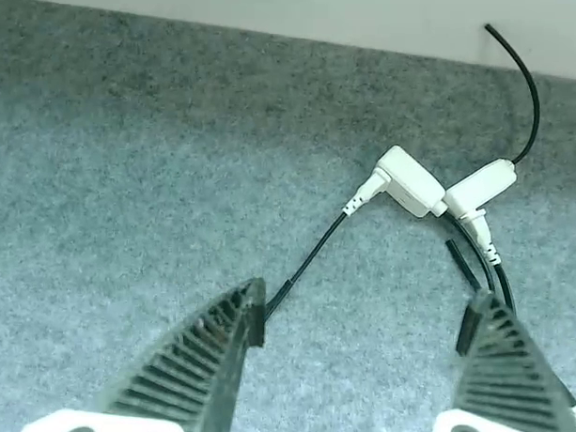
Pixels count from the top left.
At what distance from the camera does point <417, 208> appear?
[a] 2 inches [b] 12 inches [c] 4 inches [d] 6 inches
[b] 12 inches
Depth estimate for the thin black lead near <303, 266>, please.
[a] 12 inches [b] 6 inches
[a] 12 inches
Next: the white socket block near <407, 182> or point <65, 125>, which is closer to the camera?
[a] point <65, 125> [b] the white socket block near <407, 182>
[b] the white socket block near <407, 182>
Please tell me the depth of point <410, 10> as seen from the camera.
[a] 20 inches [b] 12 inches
[b] 12 inches
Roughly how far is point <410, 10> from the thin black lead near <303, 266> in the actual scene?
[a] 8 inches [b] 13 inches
[a] 8 inches
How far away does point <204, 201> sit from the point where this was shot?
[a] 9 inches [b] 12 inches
[b] 12 inches
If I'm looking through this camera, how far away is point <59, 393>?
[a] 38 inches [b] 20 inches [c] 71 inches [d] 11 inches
[d] 11 inches
